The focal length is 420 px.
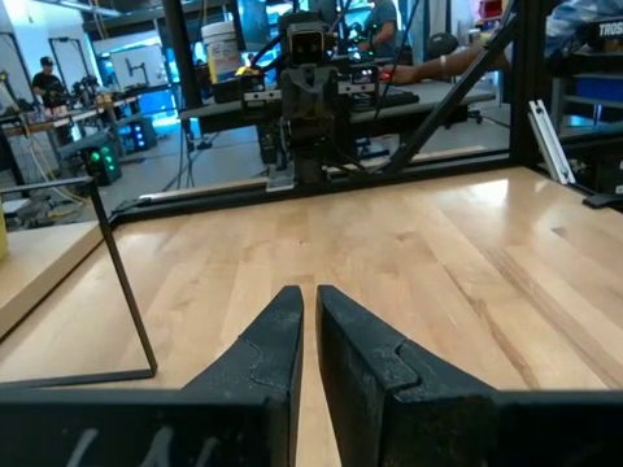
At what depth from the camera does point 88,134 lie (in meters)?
3.849

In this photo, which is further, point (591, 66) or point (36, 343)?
point (591, 66)

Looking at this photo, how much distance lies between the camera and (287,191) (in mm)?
740

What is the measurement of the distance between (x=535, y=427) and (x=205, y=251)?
0.573 metres

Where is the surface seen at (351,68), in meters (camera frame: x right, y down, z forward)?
(0.052, -0.225, 0.580)

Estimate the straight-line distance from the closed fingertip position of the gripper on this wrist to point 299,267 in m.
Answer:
0.394

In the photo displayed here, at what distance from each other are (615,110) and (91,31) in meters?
4.828

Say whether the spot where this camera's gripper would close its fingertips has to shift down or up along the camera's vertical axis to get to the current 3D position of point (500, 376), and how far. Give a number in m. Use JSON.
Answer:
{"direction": "down", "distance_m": 0.083}

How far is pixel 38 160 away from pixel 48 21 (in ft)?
5.635

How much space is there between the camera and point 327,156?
764 millimetres

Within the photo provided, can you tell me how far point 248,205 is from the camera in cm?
74.5

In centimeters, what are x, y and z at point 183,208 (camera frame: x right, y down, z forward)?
(-23.3, -4.6, 74.8)

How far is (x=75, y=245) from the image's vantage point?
0.266 m

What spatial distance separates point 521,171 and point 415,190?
17.3cm

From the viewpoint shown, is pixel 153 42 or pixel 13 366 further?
pixel 153 42

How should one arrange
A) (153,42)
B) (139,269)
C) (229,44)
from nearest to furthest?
1. (139,269)
2. (229,44)
3. (153,42)

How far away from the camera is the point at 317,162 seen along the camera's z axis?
74.4 cm

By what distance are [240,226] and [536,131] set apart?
1.604ft

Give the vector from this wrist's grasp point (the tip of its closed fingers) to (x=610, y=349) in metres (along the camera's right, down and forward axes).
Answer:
(0.218, 0.065, 0.216)

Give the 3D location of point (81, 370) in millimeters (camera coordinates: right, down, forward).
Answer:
(-214, 127, 370)

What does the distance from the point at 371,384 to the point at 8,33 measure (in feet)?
15.602

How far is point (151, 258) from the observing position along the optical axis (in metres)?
0.585

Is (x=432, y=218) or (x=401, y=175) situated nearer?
(x=432, y=218)

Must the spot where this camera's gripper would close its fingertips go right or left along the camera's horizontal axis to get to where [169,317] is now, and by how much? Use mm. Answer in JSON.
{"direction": "left", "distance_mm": 152}

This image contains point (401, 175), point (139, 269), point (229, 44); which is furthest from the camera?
point (229, 44)

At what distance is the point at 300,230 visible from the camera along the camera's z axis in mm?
611

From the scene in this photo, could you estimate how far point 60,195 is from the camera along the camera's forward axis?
4018 millimetres
